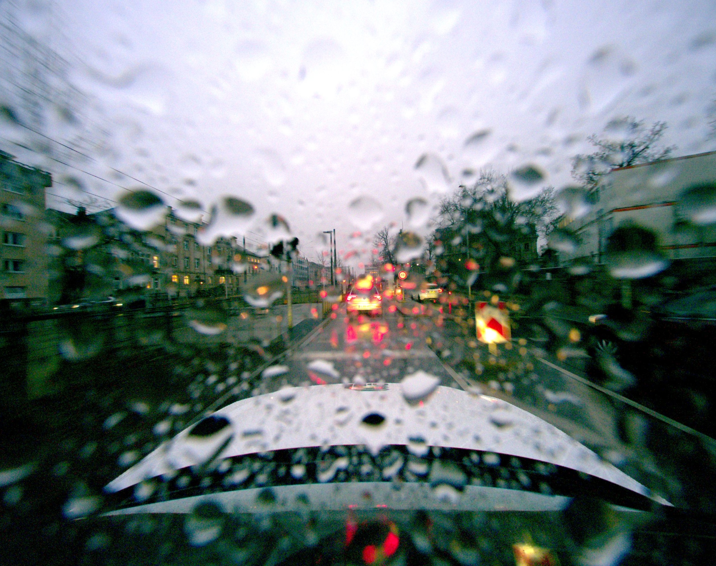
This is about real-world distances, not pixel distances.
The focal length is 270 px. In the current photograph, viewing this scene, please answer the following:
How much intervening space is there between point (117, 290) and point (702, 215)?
194 ft

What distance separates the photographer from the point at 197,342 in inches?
262

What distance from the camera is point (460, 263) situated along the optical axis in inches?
209

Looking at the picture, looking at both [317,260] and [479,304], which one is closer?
[479,304]

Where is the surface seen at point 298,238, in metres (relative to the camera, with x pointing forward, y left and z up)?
(8.89, 2.14, 1.41)

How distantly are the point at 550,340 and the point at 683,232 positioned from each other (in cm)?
2146

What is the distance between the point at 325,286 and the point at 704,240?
26.2 m

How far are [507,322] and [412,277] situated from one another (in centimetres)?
1401

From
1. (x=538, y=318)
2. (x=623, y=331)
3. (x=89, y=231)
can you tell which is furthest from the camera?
(x=89, y=231)

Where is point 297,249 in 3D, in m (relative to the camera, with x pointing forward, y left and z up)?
(9.03, 2.22, 1.05)

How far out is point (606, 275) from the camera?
13.5 metres

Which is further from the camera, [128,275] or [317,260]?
[128,275]

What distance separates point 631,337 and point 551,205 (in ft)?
7.87

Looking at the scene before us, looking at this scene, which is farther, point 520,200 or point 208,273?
point 208,273

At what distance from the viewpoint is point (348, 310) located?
11725 millimetres

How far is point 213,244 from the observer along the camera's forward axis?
221ft

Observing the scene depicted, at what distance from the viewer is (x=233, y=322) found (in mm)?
6819

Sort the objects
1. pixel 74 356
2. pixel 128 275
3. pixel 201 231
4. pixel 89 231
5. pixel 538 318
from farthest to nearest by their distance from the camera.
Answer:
pixel 201 231
pixel 128 275
pixel 89 231
pixel 74 356
pixel 538 318

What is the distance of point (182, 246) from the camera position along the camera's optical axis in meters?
56.0

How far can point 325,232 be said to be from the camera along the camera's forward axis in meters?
16.2

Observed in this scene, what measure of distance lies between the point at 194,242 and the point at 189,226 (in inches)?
149

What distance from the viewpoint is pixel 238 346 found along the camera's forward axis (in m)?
6.52

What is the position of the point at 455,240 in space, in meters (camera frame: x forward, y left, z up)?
(5.36, -1.85, 0.80)
